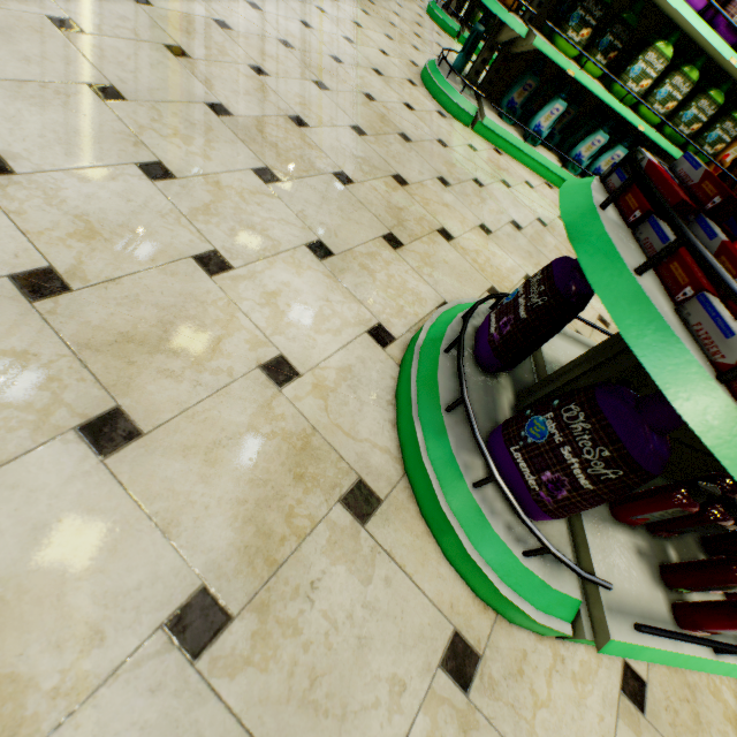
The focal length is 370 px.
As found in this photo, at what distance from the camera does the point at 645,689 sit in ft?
3.60

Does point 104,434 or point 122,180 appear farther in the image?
point 122,180

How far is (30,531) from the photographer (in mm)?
682

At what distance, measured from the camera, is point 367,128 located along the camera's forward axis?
234 centimetres

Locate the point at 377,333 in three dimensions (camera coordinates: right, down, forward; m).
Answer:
(0.03, -0.13, 1.38)

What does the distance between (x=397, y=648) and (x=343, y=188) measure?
1833mm

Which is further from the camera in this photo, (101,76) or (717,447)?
(101,76)

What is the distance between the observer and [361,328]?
1.36m

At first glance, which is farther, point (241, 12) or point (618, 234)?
point (241, 12)

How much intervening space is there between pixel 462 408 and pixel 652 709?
1021 mm

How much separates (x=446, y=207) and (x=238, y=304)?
1.60 metres

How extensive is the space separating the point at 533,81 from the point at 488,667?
13.6 feet

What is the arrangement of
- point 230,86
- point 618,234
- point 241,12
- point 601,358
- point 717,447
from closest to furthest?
point 717,447 → point 618,234 → point 601,358 → point 230,86 → point 241,12

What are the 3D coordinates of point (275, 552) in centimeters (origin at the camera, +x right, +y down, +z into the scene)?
(-21, 42, 85)

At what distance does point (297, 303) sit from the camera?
1.28 metres

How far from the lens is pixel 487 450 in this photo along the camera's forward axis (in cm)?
97

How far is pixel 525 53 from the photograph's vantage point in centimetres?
336

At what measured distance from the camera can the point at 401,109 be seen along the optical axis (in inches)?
110

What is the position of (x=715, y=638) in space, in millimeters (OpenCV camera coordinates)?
(1062, 826, 1127)

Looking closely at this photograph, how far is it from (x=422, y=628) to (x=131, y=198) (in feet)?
4.98

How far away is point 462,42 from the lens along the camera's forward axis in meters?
5.46

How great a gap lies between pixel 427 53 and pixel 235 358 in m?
4.87

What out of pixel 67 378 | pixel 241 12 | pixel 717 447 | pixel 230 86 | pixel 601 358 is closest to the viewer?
pixel 717 447
